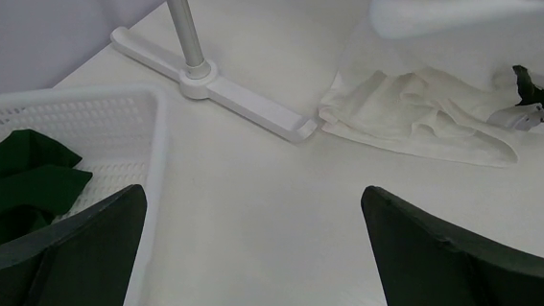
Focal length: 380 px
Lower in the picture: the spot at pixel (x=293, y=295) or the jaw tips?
the spot at pixel (x=293, y=295)
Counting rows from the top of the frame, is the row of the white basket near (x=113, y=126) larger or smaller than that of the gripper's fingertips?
smaller
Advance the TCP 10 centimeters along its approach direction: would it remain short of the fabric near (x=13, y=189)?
yes
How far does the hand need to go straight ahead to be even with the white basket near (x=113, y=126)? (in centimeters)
23.5
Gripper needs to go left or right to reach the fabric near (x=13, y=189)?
left
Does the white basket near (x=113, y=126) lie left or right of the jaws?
left
